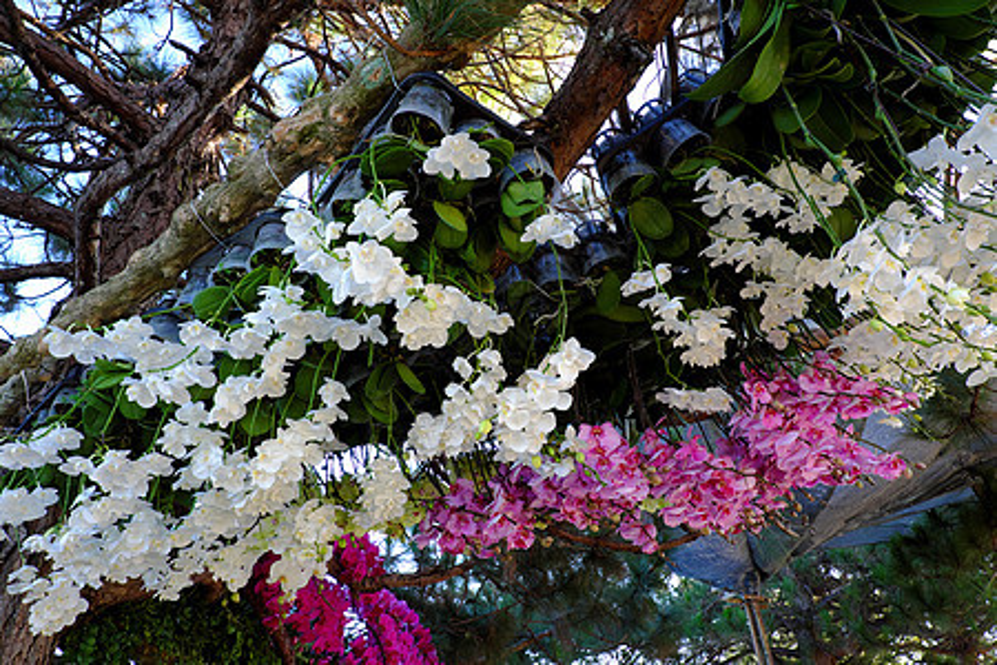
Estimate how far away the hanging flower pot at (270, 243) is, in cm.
103.6
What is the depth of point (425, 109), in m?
0.951
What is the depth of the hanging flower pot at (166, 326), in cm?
113.0
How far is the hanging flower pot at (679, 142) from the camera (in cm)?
101.3
